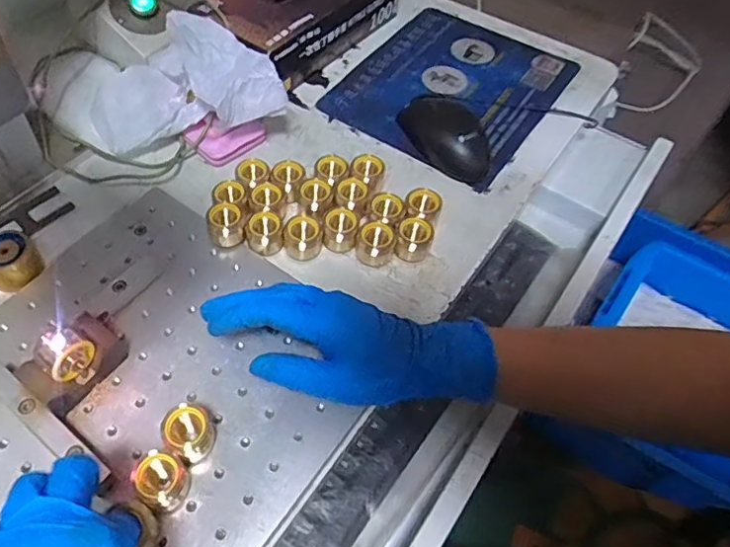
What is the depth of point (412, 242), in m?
0.459
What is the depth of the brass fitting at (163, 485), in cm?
34.5
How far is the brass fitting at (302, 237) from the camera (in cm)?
47.3
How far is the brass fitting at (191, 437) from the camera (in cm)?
36.3
